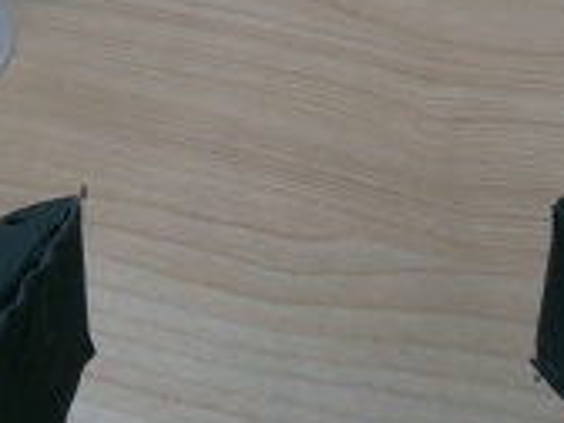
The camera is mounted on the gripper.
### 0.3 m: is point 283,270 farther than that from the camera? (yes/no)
No.

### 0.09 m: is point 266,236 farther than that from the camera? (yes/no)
Yes.

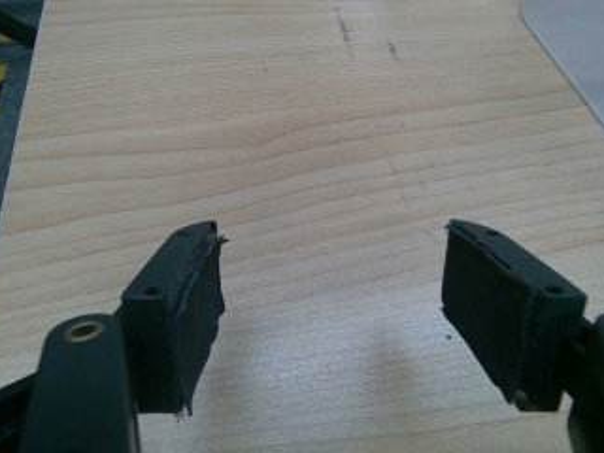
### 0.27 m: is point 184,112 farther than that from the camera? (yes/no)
No.

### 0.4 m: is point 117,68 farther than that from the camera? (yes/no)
No.

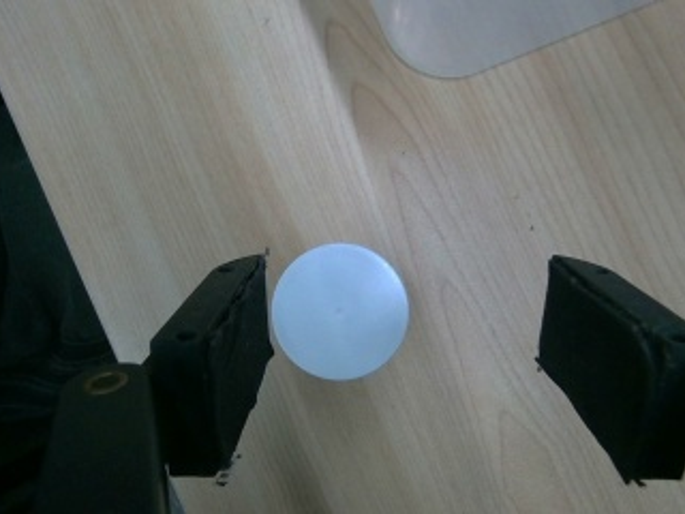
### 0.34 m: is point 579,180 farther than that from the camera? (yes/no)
No.

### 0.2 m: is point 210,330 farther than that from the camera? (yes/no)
No.

